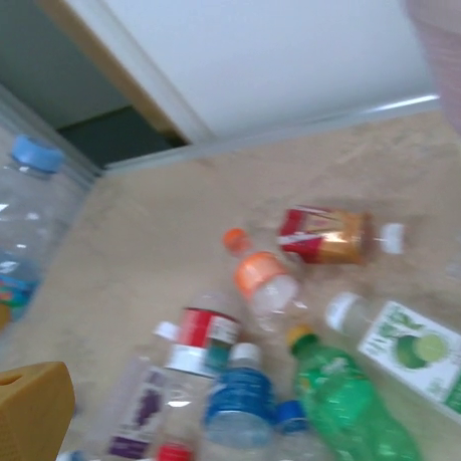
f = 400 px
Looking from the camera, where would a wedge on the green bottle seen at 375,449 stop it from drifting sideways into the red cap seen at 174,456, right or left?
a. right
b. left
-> b
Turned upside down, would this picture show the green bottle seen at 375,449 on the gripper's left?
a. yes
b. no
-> a
